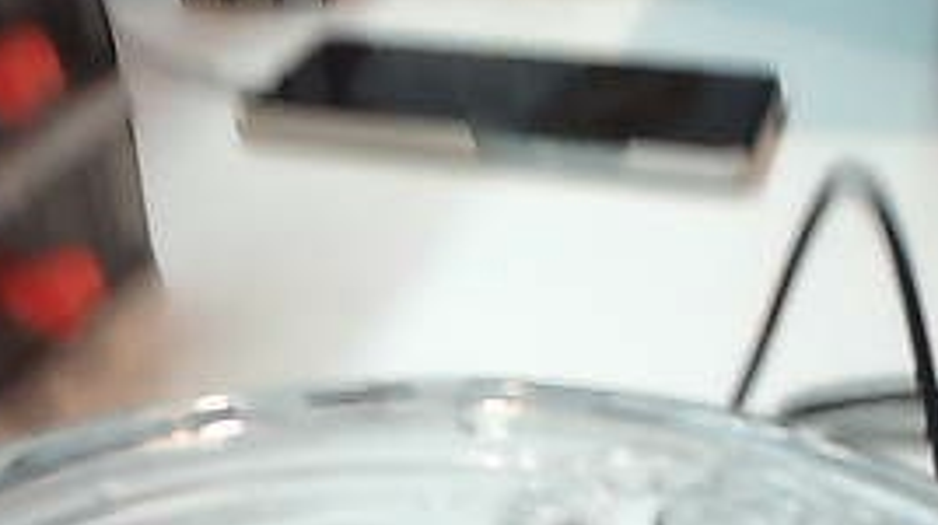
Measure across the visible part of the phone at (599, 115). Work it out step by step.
Real size ~ 15.9 cm
Edges: (272, 90), (778, 129)
Size in pixels = sqrt((778 - 272)**2 + (129 - 90)**2) = 508 px
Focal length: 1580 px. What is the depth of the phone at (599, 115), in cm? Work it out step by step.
Distance from the camera = focal length * real size / size in pixels = 1580 * 15.9 / 508 = 49.5 cm
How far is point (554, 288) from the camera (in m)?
0.41
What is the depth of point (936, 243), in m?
0.44
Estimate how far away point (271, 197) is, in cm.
45.8
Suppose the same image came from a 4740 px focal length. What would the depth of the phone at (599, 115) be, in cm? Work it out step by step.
Distance from the camera = focal length * real size / size in pixels = 4740 * 15.9 / 508 = 148.4 cm
